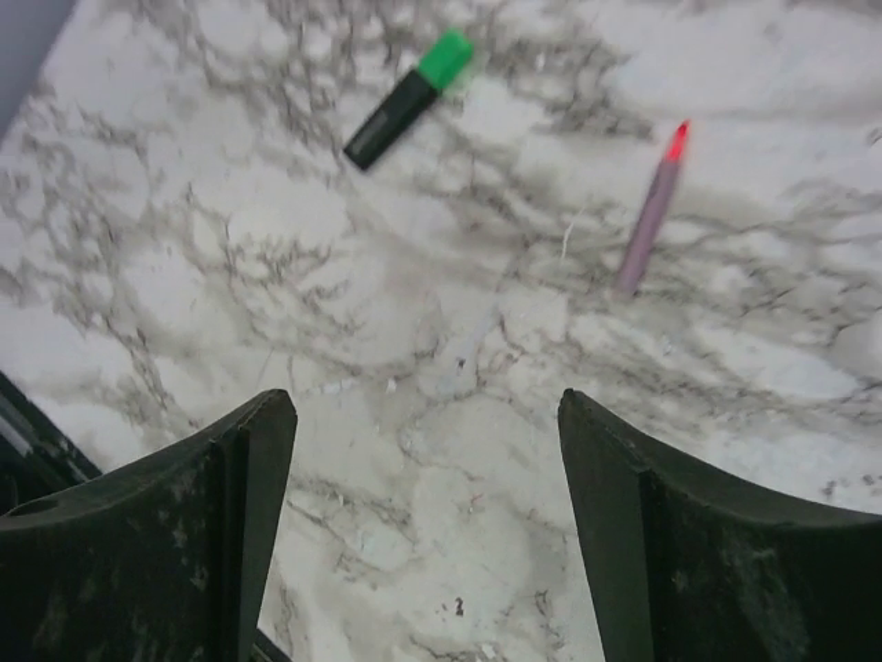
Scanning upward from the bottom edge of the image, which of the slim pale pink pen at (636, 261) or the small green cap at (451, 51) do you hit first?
the slim pale pink pen

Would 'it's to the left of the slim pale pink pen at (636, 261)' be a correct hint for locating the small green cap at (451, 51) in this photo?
yes

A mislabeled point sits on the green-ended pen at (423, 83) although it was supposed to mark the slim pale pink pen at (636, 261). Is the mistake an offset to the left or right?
left

